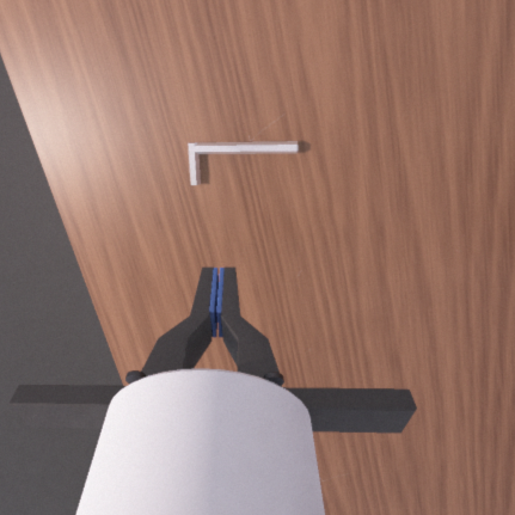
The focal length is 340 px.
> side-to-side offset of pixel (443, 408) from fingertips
18.2 centimeters to the right
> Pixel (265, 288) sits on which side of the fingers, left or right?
Right
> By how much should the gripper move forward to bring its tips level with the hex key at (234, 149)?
13.8 centimeters
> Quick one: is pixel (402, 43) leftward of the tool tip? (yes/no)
No
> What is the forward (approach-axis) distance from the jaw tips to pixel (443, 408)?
4.1 centimeters
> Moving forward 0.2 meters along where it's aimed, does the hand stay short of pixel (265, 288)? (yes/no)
No
